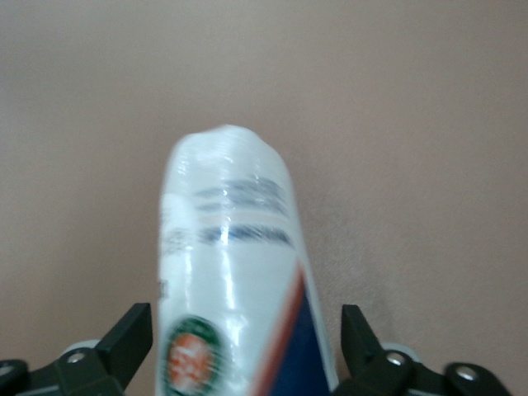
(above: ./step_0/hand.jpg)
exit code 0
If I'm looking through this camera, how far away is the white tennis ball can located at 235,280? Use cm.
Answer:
Approximately 11.4 cm
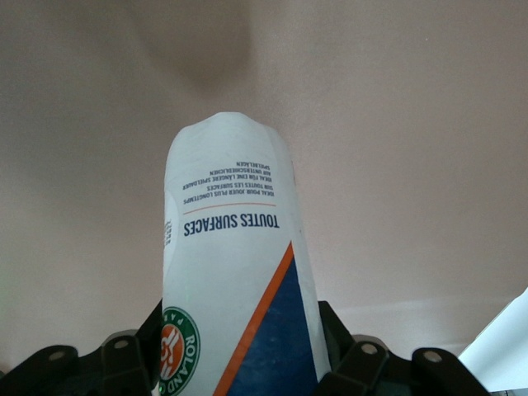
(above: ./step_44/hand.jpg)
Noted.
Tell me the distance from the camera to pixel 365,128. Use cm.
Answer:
Approximately 27.8 cm
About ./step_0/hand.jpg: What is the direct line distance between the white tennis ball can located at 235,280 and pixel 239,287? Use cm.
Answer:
Approximately 0.3 cm
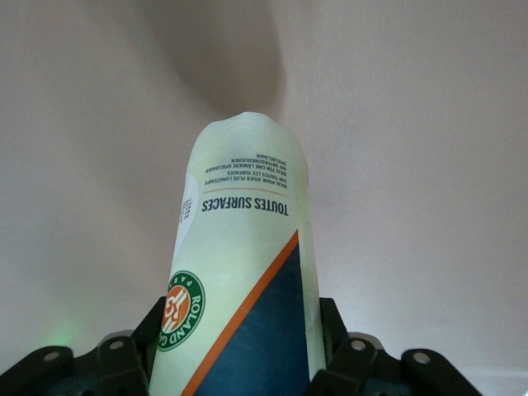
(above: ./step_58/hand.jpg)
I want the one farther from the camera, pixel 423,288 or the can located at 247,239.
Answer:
Pixel 423,288
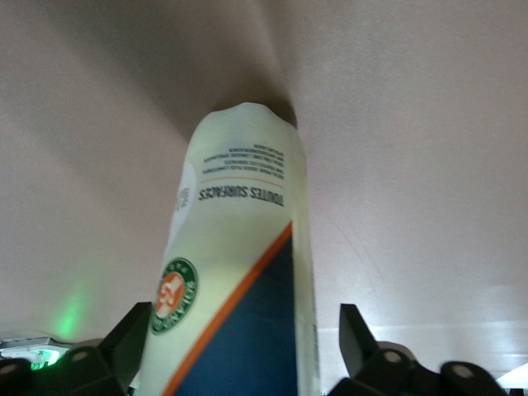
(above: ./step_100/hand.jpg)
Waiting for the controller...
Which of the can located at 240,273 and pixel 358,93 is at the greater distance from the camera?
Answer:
Pixel 358,93
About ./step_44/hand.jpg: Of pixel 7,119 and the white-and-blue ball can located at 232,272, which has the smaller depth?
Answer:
The white-and-blue ball can located at 232,272
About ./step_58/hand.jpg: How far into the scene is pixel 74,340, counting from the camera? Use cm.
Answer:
Approximately 53.3 cm
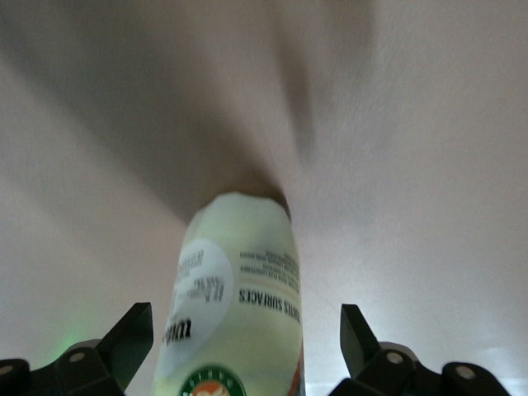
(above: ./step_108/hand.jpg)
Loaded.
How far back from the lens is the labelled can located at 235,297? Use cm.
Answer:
Approximately 14.4 cm
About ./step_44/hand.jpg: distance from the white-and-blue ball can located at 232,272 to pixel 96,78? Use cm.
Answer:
Approximately 19.5 cm
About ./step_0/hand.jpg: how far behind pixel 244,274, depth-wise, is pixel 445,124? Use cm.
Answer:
Approximately 12.6 cm
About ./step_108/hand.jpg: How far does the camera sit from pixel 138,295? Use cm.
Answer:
Approximately 31.3 cm
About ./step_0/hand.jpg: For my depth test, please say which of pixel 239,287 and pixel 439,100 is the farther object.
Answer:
Pixel 439,100
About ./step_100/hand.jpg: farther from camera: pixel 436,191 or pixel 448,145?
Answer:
Pixel 436,191
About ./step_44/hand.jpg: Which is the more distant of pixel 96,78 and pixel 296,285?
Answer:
Pixel 96,78
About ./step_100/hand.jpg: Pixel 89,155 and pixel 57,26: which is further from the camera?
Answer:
Pixel 89,155
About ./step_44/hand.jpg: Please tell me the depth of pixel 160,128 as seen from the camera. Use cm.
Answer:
Approximately 26.1 cm
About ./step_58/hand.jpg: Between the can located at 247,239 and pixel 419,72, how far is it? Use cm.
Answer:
Approximately 18.6 cm
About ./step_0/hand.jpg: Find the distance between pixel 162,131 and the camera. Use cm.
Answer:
Approximately 28.5 cm
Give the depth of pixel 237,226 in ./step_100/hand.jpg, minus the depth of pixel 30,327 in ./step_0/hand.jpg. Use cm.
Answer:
-7.7 cm
